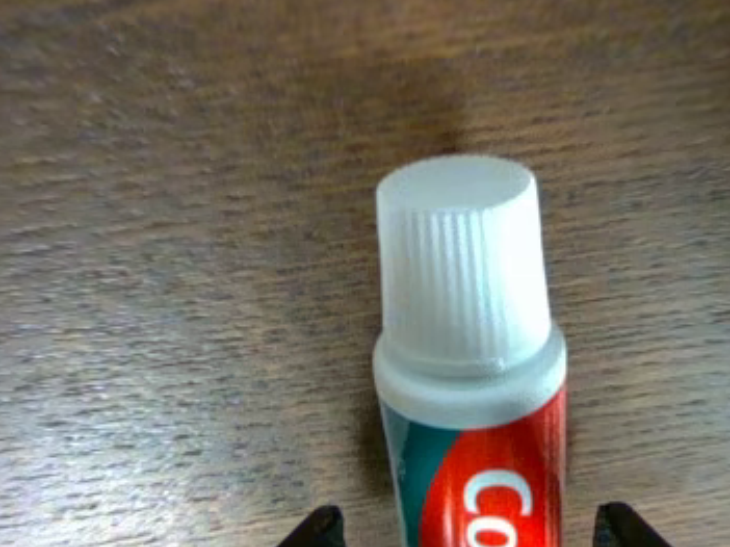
Query: Give me the depth of the spot at pixel (649, 271).
Result: 8.2 cm.
Query: I want to know how far the tube at (473, 448) is from the camera.
Result: 6.6 cm.
Query: How far away from the viewer does the spot at pixel (552, 144) sit?
Result: 7.7 cm.
Query: What's the distance between the spot at pixel (102, 269) and the tube at (473, 448)?
Result: 5.3 cm.
Query: From this vantage point, how far off is the spot at pixel (658, 238)?
Result: 8.0 cm.
Query: how far away is the spot at pixel (102, 269) from the camera in this shot
Result: 9.1 cm.
Query: Measure the spot at pixel (200, 173) to the spot at pixel (658, 238), straight line.
Result: 5.6 cm.
